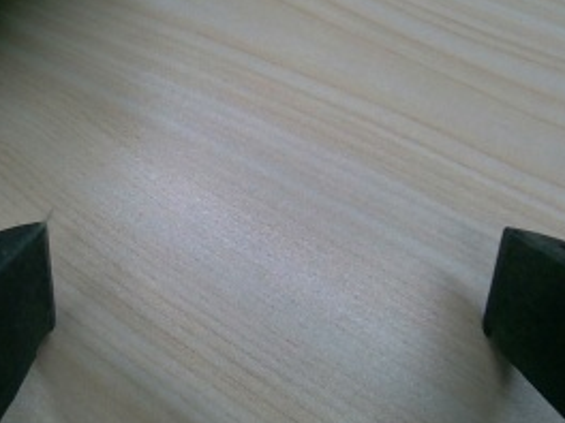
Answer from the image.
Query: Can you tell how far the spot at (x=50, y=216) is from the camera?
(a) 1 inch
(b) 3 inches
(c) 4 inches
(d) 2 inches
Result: c
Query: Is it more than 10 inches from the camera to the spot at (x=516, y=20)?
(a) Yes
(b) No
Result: b
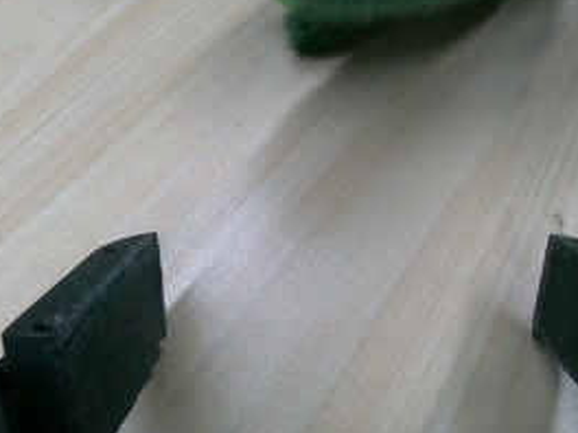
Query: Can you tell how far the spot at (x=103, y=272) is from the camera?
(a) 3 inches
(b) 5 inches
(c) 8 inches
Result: a
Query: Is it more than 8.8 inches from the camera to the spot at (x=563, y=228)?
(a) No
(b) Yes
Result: a
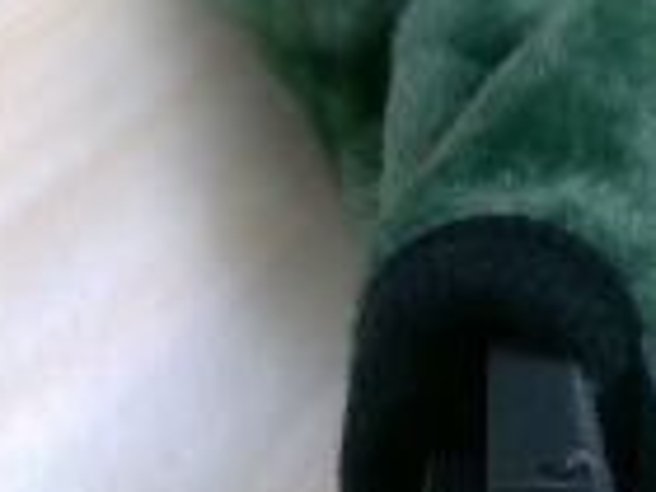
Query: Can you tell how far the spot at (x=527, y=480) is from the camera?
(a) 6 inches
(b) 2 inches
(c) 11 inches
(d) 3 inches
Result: d
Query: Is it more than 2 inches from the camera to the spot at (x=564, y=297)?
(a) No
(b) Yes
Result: b
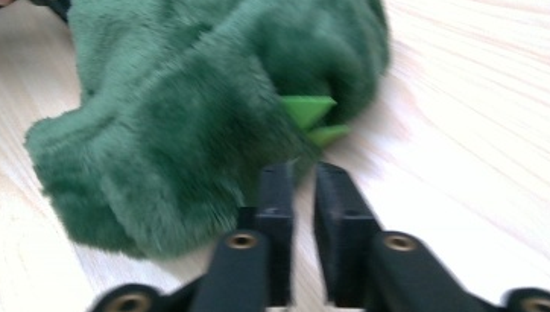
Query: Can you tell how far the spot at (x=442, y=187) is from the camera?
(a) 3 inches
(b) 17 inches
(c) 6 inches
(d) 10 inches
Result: c
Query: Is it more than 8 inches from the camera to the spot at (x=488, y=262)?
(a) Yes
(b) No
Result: b
